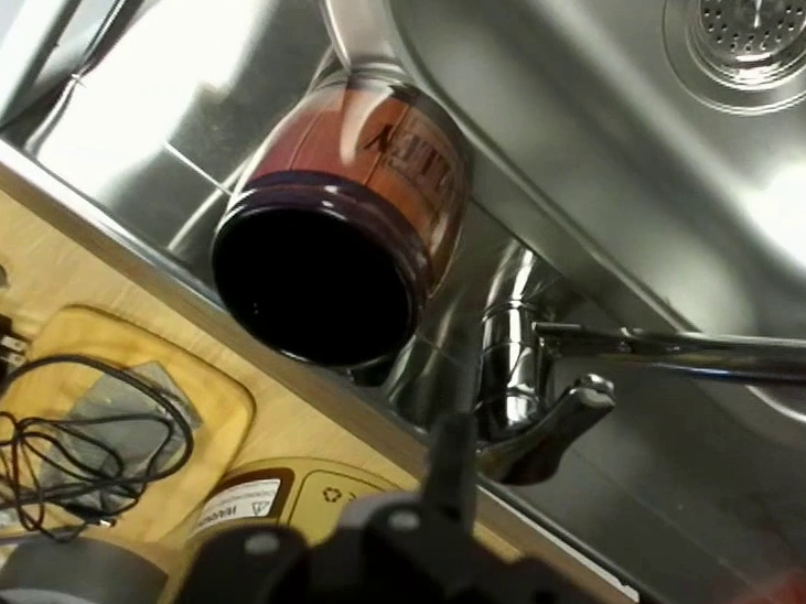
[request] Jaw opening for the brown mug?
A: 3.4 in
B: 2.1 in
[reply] A
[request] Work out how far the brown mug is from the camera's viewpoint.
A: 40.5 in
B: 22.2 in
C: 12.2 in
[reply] C
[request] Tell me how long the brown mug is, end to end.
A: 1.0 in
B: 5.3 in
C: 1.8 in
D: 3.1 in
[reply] B
